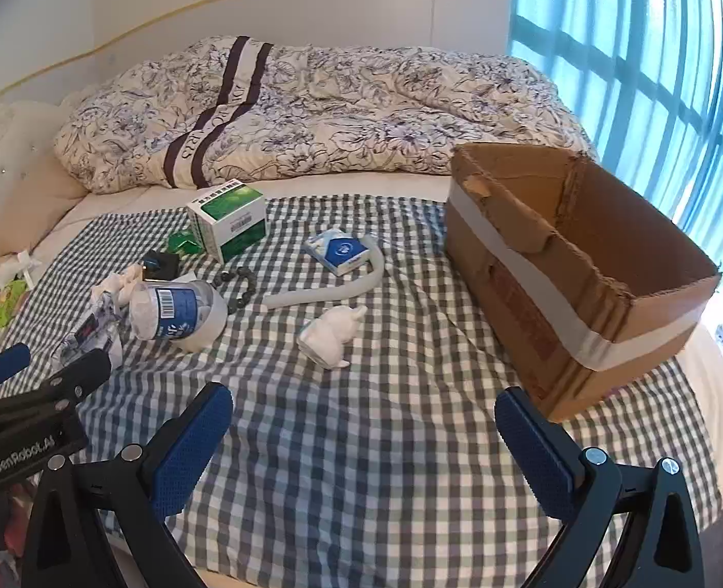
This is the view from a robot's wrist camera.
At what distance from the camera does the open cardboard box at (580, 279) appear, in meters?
Roughly 0.172 m from the viewpoint.

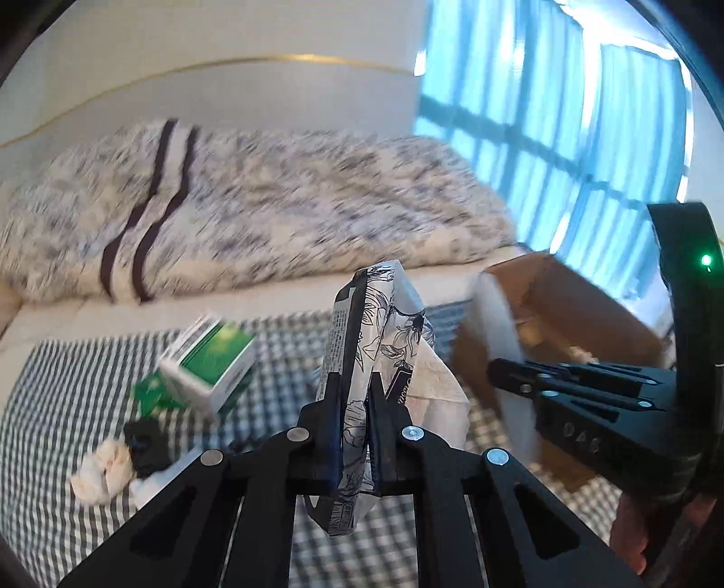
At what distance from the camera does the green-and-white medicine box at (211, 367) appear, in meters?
Roughly 0.251 m from the viewpoint.

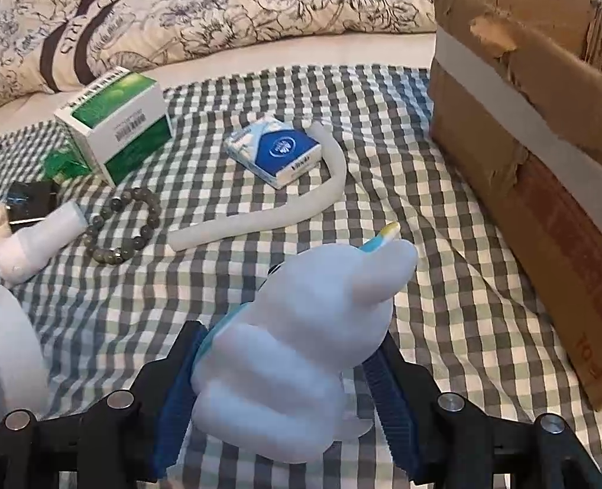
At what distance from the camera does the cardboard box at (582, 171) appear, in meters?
Roughly 0.134 m from the viewpoint.

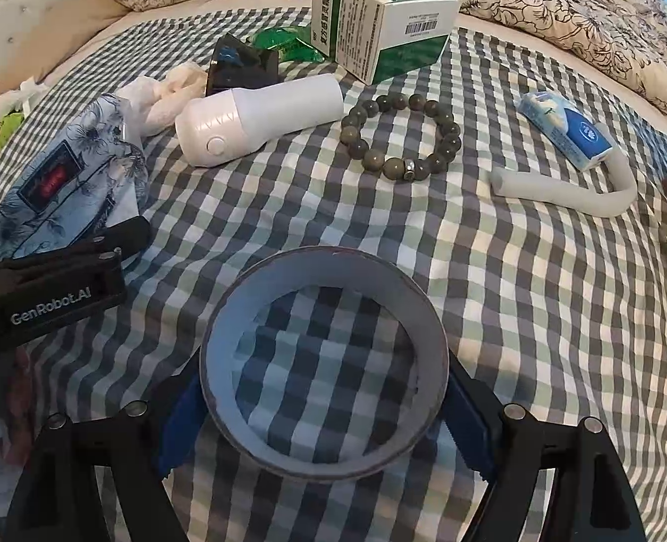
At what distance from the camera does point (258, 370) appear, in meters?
Roughly 0.116 m from the viewpoint.

